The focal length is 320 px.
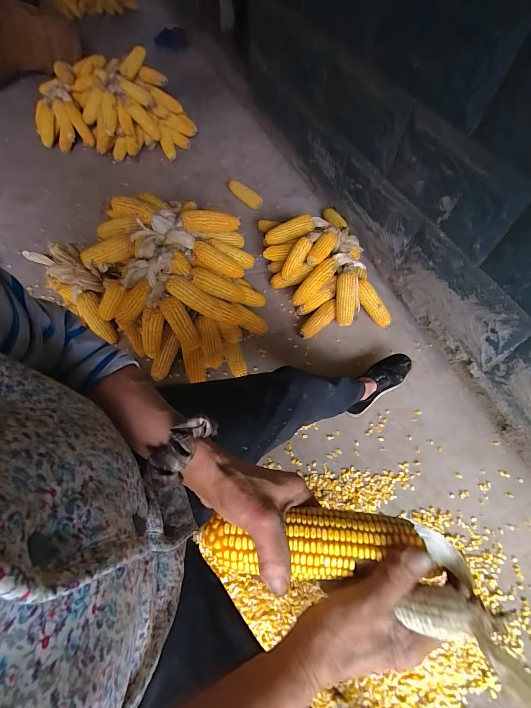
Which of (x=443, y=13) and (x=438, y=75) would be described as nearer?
(x=443, y=13)

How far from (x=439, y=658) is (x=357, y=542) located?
2.186 ft

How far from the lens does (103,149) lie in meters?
1.43

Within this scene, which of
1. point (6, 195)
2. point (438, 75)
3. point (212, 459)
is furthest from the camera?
point (6, 195)

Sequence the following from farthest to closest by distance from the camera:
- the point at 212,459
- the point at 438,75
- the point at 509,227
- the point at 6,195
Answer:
the point at 6,195 → the point at 438,75 → the point at 509,227 → the point at 212,459

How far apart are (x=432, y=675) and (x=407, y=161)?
119.2 centimetres

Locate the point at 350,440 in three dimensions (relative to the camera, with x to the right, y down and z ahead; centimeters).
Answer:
(23.3, 23.7, 87.3)

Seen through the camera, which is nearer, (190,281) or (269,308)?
(190,281)

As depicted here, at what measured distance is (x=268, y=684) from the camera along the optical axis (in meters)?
0.22

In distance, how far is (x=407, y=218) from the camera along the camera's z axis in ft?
3.08

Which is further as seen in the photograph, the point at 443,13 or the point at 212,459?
the point at 443,13

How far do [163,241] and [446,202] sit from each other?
28.66 inches

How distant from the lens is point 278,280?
1.11 meters

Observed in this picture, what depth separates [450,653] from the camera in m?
0.65

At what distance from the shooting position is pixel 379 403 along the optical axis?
36.24 inches

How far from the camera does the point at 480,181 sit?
0.70 meters

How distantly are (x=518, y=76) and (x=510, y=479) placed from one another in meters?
0.89

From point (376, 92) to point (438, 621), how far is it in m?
1.28

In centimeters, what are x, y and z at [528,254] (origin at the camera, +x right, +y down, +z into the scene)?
(55.0, -20.9, 66.3)

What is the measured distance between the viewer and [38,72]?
162.6 centimetres

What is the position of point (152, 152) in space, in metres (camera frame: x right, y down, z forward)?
(-0.531, -0.944, 1.489)

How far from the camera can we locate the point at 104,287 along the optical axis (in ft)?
3.09

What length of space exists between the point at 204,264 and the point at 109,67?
1.13m
